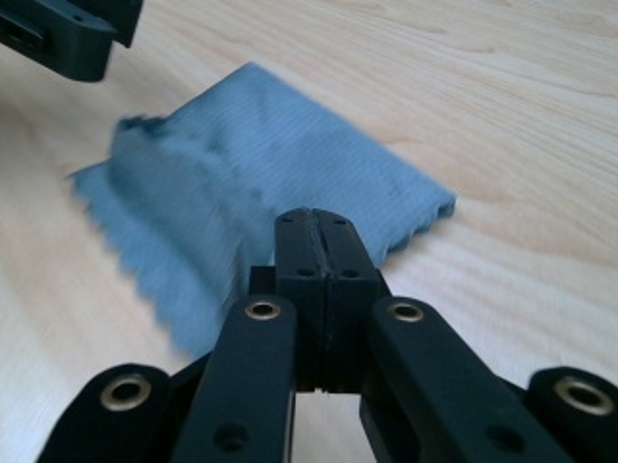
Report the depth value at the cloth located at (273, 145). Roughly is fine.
193 millimeters
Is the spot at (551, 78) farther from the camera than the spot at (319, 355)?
yes
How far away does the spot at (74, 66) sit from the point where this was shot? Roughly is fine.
141 millimeters
